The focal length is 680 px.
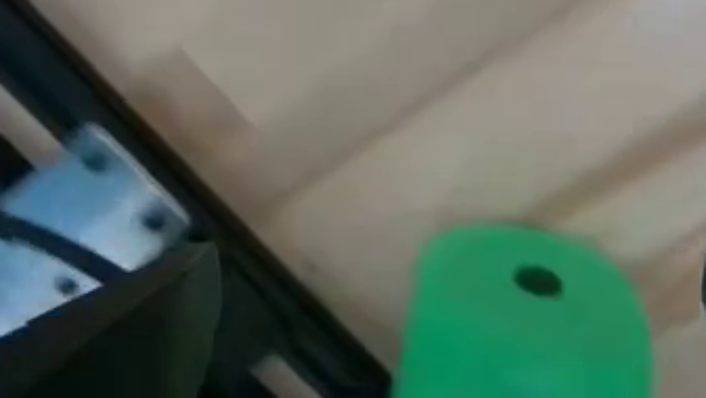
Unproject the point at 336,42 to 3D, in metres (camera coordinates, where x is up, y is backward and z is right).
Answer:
(0.057, -0.244, -0.006)

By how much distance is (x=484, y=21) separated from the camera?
0.23 meters

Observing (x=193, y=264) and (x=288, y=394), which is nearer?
(x=193, y=264)

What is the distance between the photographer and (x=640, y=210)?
258 mm

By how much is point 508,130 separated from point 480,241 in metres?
0.04

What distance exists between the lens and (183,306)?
0.10 metres

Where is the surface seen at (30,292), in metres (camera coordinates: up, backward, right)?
(-0.037, -0.287, -0.130)

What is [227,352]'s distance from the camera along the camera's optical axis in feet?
0.78

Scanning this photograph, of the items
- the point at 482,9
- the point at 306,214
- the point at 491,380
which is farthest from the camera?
the point at 306,214

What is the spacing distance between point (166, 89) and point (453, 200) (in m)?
0.12

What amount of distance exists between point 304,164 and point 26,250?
113mm

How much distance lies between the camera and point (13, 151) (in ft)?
0.91

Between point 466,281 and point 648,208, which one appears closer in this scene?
point 466,281

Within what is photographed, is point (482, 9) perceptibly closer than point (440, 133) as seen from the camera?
Yes

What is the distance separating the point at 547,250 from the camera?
0.812 ft

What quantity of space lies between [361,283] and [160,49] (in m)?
0.13

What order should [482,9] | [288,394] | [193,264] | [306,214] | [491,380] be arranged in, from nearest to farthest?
[193,264] < [491,380] < [482,9] < [306,214] < [288,394]

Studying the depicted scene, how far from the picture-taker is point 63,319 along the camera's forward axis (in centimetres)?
8.1

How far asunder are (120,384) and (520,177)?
0.20 metres

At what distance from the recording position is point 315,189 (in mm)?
277

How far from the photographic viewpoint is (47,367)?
0.227 ft

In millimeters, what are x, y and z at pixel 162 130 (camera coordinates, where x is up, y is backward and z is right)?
(28, -275, -75)

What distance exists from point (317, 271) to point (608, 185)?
12.6 cm
